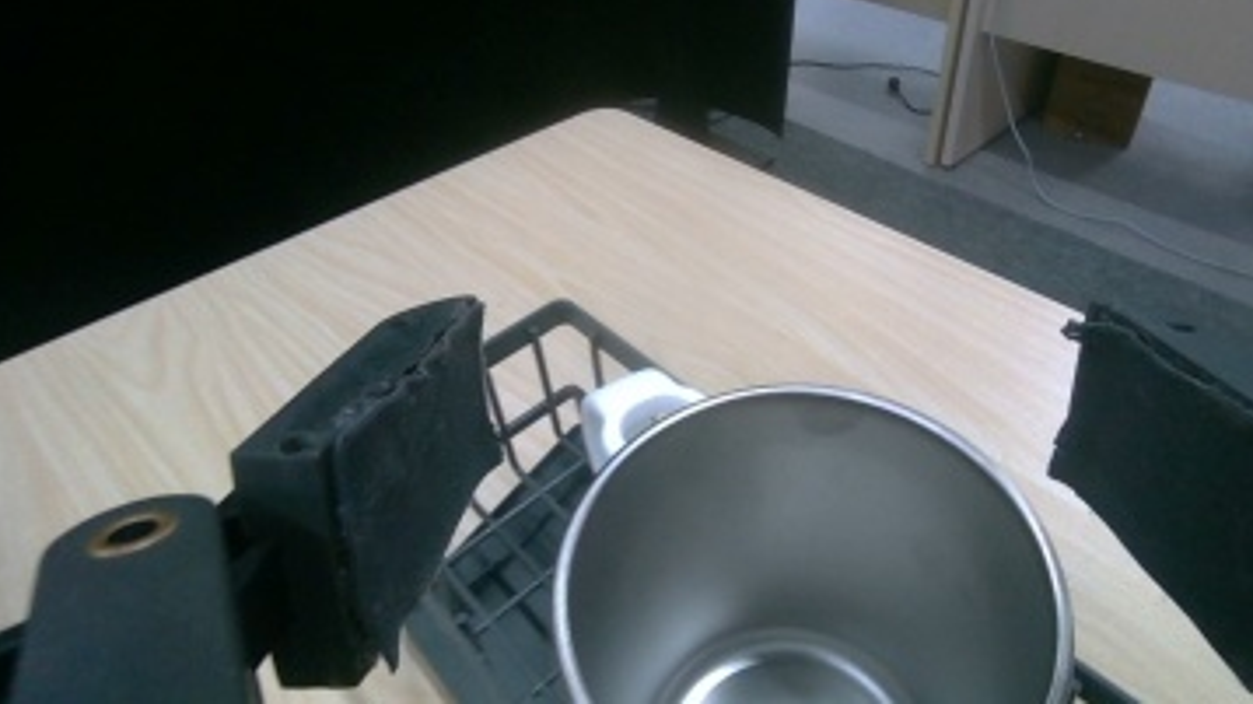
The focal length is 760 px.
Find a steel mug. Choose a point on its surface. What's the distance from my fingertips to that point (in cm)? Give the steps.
Where the fingertips would meet: at (765, 342), depth ≈ 11.2 cm
Steel mug: at (813, 555), depth ≈ 18.1 cm
Forward = object depth − fingertip depth = 18.1 − 11.2 = 6.9 cm
Right of the fingertips ≈ 1.7 cm
Down from the fingertips ≈ 5.6 cm
Distance = √(forward² + right² + down²) = √(6.9² + 1.7² + 5.6²) = 9.0 cm
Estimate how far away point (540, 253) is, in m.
0.460
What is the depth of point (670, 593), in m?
0.173
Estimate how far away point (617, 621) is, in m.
0.158
